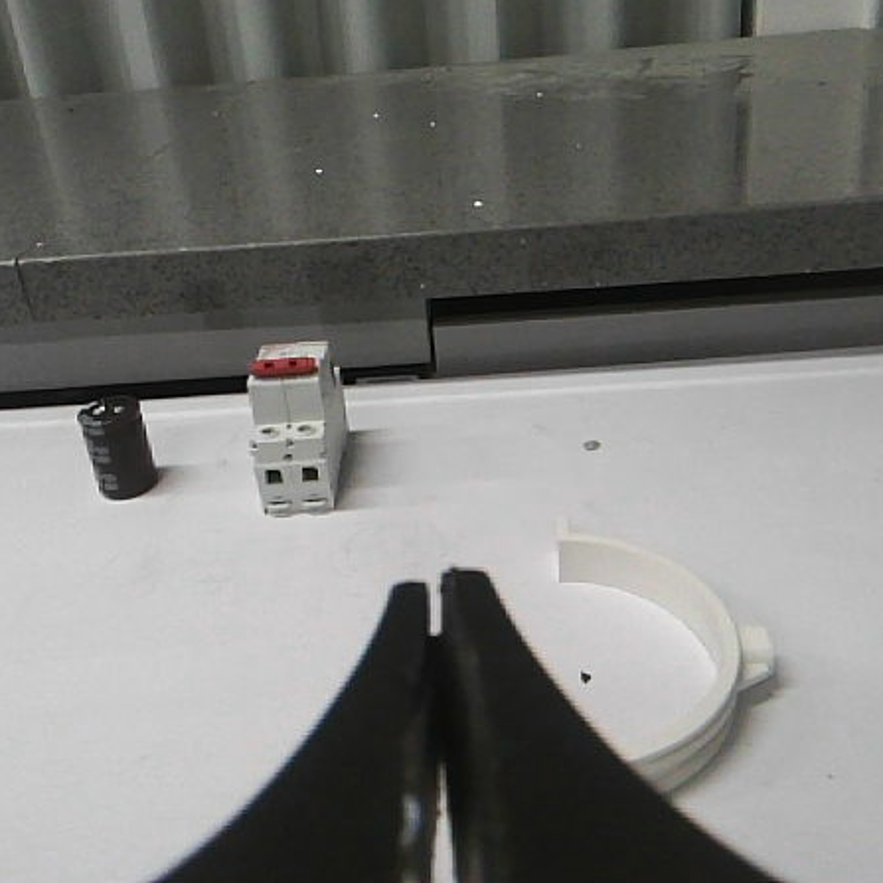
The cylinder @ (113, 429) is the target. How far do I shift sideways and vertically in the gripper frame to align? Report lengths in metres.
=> Left: 0.164 m, down: 0.120 m.
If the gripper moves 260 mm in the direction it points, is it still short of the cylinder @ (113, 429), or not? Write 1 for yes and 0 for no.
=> 1
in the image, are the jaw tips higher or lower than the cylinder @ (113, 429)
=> Lower.
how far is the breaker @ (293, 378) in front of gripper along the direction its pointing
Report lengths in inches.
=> 13.2 in.
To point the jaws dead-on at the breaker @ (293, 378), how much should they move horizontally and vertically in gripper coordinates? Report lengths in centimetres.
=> Left: 7.1 cm, down: 8.8 cm.
